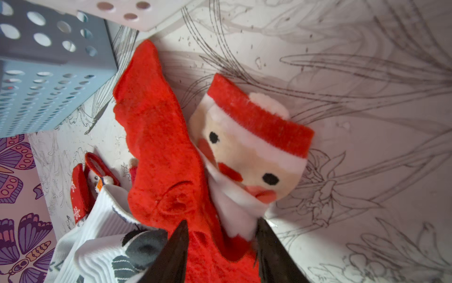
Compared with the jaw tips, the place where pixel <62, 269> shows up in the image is lower.
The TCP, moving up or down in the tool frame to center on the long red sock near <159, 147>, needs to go 3.8 centimeters up.
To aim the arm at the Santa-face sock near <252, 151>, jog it 1.5 centimeters to the right and 4.5 centimeters up.
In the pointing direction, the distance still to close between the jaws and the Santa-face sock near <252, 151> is 1.0 centimeters.
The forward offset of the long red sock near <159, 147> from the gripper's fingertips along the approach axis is 2.5 centimeters.
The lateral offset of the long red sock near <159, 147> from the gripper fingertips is 4.0 centimeters to the left.
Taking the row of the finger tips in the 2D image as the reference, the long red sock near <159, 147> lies above it.
